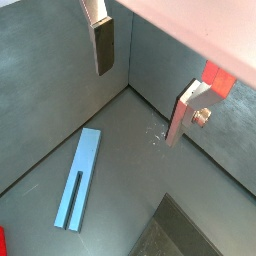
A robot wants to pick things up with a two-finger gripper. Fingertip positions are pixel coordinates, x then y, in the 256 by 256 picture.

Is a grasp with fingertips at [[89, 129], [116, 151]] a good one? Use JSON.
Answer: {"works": false, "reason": "slips"}

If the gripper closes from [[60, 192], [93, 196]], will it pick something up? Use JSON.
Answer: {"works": true}

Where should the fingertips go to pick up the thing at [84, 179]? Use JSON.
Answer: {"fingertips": [[66, 171], [97, 178]]}

